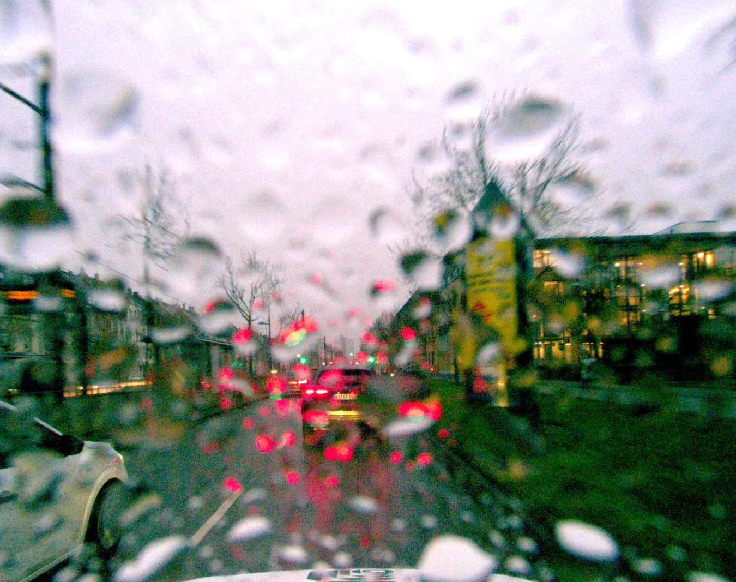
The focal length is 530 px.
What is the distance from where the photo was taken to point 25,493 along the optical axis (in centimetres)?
307

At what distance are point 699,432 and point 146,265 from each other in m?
14.6

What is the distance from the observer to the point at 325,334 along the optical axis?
10.3 meters

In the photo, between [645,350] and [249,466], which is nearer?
[249,466]

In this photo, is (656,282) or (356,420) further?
(656,282)

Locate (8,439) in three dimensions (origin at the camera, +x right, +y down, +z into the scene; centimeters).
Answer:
(-226, 91, 311)

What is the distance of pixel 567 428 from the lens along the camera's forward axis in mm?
10671

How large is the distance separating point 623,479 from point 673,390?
1429 cm

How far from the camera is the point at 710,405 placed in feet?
42.2

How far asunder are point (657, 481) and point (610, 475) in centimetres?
51

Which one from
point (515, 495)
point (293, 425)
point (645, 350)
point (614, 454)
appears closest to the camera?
point (515, 495)

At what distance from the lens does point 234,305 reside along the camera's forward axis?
103ft

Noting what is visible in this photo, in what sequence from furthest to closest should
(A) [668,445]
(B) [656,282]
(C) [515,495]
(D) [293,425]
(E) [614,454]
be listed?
(B) [656,282], (D) [293,425], (A) [668,445], (E) [614,454], (C) [515,495]

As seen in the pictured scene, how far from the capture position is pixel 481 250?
36.7 feet

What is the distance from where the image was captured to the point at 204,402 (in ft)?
60.6

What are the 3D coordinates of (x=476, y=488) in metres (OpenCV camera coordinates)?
(1.34, 2.42, 6.38)

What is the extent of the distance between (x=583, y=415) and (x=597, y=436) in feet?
11.2

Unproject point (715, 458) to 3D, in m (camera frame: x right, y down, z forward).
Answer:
(4.38, 2.10, 6.67)

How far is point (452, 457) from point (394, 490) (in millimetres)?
2215

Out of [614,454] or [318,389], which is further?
[318,389]

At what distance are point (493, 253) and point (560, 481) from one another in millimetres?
6012

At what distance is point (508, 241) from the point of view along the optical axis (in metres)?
11.1

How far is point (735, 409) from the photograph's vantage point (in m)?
11.8
